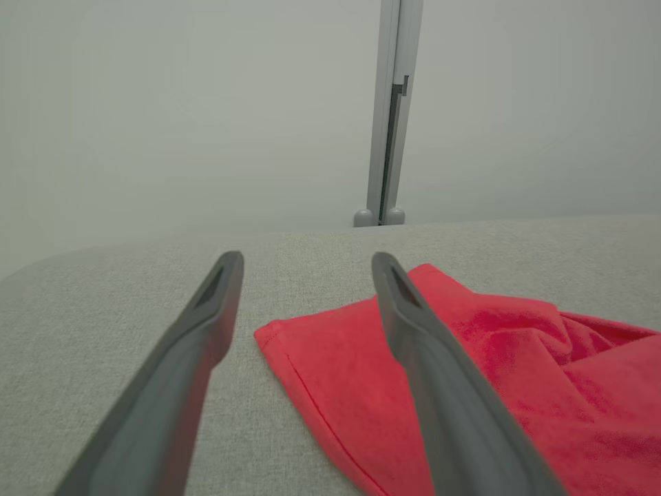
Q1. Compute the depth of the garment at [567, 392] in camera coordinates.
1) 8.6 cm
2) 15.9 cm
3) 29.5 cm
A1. 2) 15.9 cm

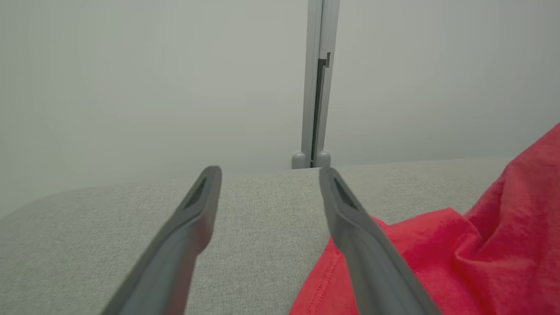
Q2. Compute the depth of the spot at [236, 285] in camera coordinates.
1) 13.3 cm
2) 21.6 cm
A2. 2) 21.6 cm

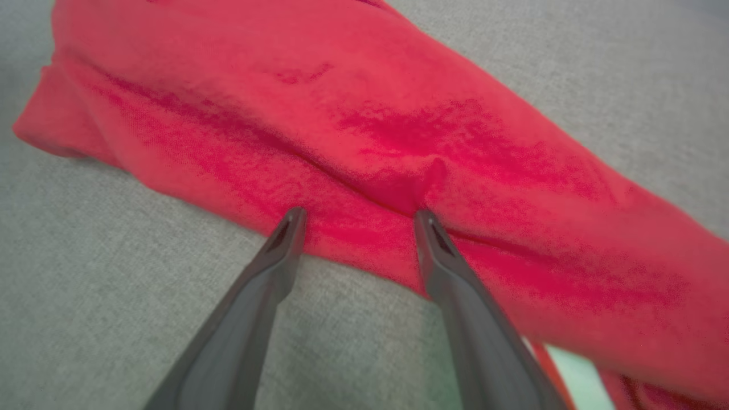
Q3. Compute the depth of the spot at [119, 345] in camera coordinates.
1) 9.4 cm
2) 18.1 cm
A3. 1) 9.4 cm

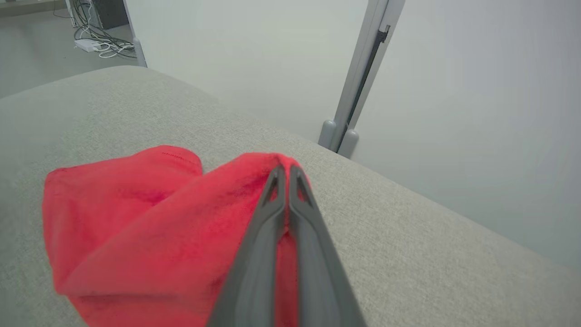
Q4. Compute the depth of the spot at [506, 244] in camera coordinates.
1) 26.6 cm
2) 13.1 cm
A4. 1) 26.6 cm

